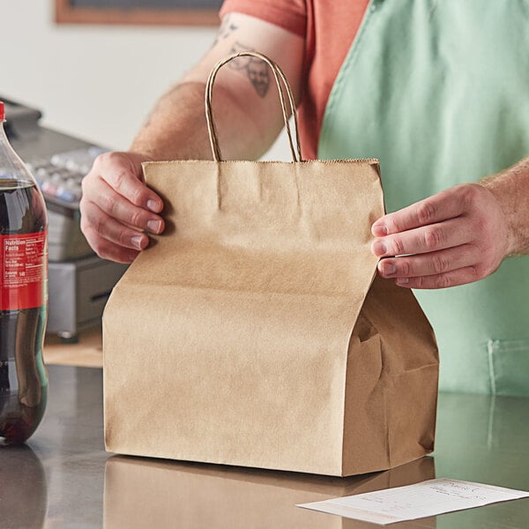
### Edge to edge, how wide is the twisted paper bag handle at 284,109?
approximately 0.09 metres

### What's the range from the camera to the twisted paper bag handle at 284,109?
approximately 1.46 metres

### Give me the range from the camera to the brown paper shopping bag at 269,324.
approximately 1.42 metres

